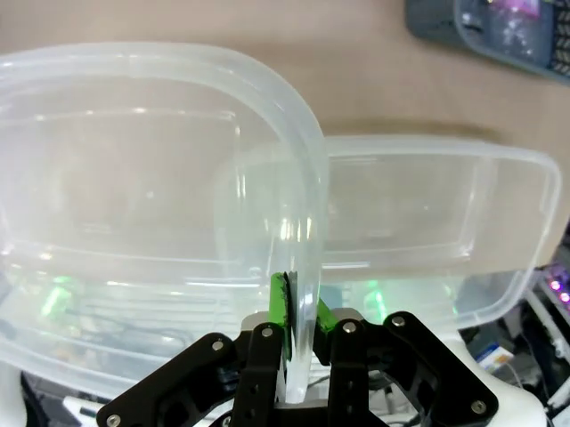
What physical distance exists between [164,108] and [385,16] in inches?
8.91

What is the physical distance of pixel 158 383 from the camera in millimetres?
83

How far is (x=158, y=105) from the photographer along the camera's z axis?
272 millimetres

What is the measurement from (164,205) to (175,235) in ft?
0.121

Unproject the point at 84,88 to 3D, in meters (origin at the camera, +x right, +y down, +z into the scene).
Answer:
(-0.201, -0.132, 0.260)

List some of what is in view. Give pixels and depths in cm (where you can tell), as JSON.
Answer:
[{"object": "clear tub", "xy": [134, 160]}, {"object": "dark lattice basket", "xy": [499, 30], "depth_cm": 24.5}, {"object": "tan table", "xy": [356, 80], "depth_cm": 28.7}]

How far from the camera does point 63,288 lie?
1.214 feet

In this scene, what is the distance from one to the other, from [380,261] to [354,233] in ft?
0.193

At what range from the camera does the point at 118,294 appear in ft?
1.210

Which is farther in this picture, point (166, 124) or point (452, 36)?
point (166, 124)

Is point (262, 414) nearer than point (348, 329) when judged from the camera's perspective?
Yes

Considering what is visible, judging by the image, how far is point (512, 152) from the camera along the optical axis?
1.032 ft

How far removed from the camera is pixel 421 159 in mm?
326

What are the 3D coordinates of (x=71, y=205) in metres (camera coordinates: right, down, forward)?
(-0.249, -0.018, 0.320)

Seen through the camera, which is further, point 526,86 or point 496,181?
point 496,181

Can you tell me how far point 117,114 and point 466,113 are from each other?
0.360 meters

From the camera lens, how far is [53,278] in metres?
0.369

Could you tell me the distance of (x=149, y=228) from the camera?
0.333 m
